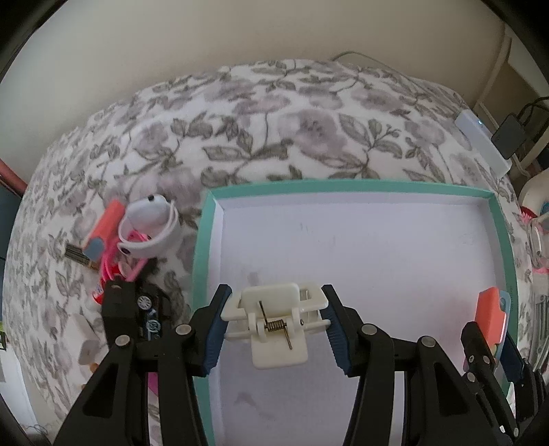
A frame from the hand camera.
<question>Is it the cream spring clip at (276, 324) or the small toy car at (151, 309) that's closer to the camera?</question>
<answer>The cream spring clip.</answer>
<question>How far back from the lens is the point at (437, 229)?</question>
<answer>153 mm.</answer>
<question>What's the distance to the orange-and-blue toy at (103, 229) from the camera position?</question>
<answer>146 mm.</answer>
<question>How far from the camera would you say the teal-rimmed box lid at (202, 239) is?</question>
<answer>145 mm.</answer>
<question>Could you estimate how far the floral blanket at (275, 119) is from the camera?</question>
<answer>215 mm.</answer>
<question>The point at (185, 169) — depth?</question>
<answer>188 mm.</answer>
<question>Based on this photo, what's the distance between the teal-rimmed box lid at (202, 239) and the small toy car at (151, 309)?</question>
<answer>66 mm.</answer>
